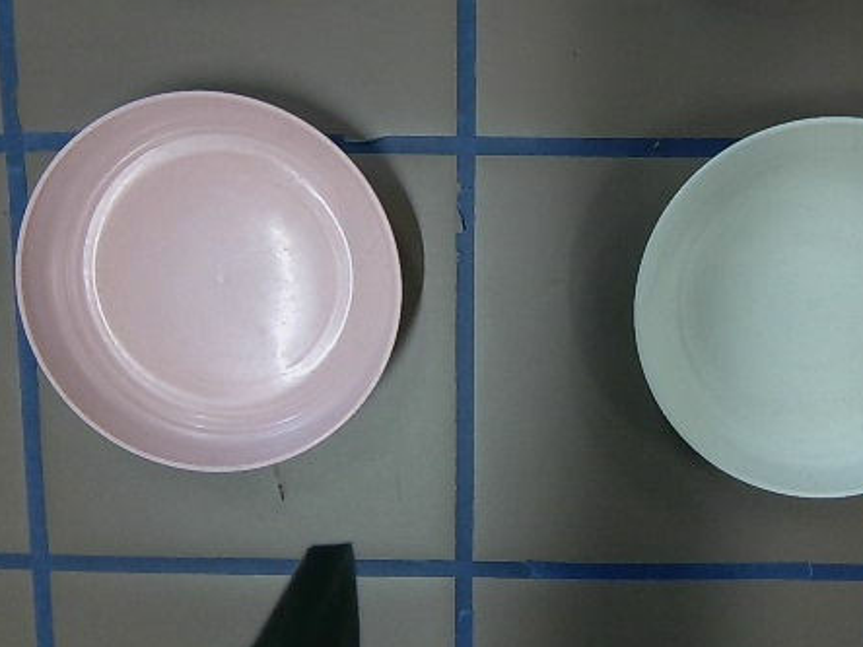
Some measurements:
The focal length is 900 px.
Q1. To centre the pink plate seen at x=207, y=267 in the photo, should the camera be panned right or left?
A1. Left.

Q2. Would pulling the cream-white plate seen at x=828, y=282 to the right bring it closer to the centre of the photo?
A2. No.

